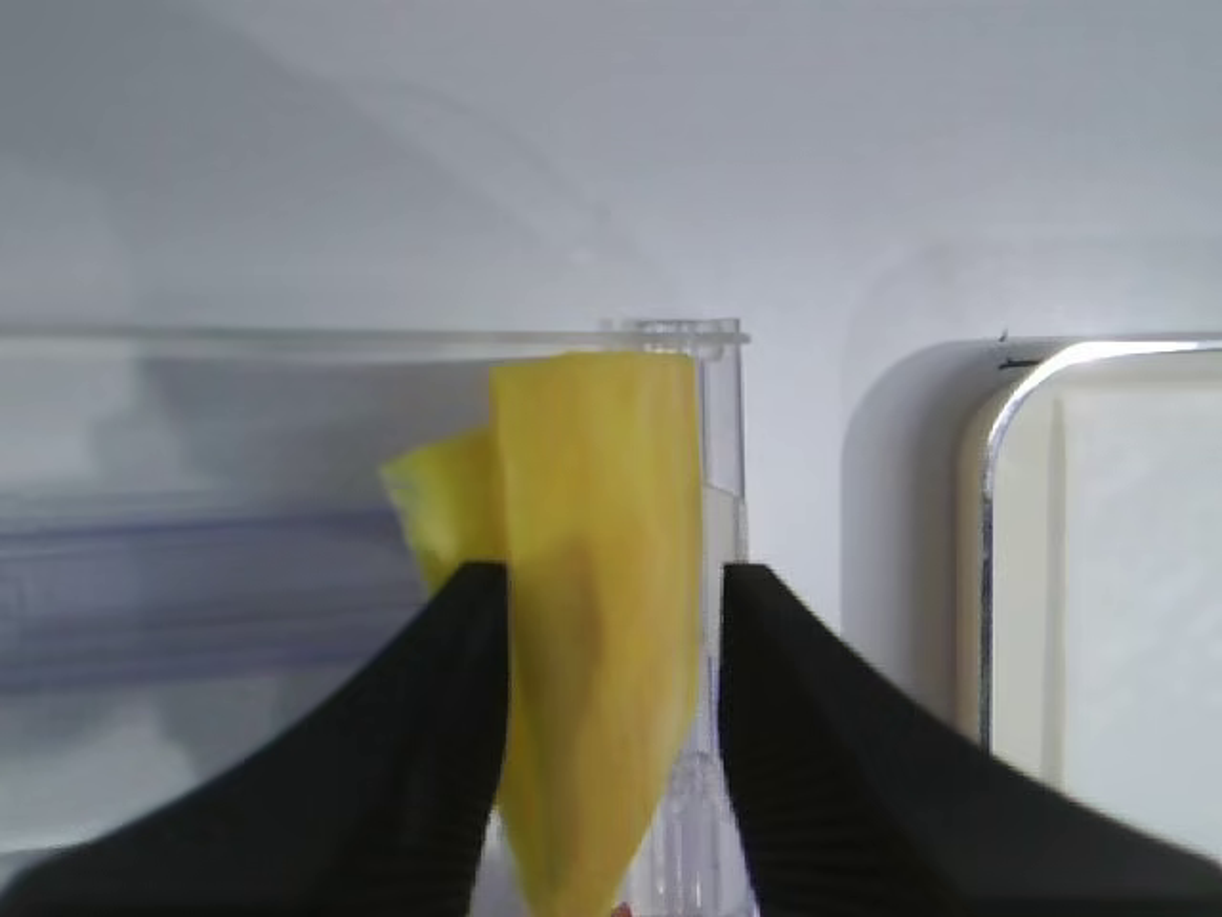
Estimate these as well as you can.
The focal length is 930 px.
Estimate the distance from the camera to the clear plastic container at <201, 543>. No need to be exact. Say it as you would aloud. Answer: Twenty centimetres.
